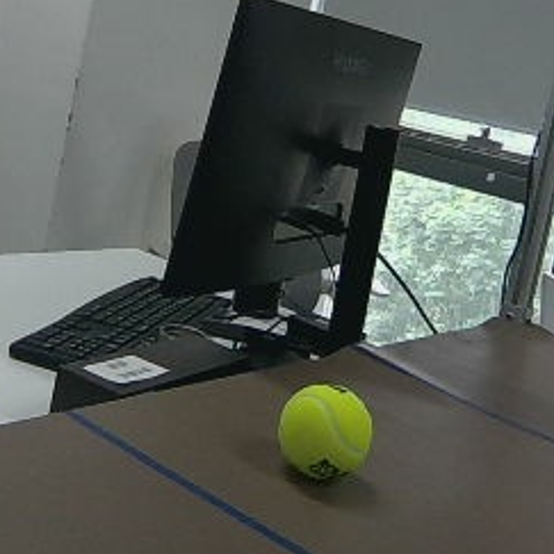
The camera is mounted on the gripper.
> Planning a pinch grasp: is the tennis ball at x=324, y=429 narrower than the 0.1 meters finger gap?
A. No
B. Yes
B
